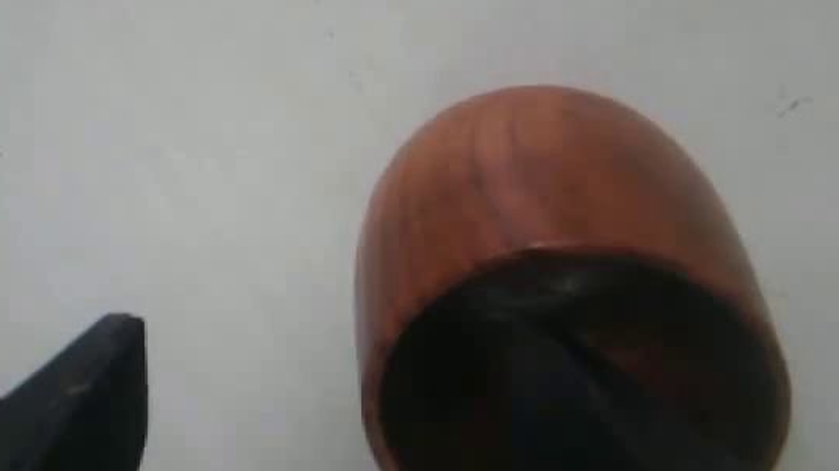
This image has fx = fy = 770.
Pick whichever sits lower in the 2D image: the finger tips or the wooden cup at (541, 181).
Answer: The finger tips
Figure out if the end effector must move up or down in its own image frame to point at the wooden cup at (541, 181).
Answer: up
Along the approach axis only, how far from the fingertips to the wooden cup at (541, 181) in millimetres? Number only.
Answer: 14
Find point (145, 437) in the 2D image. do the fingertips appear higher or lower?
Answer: Higher
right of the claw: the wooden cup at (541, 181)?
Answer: Yep
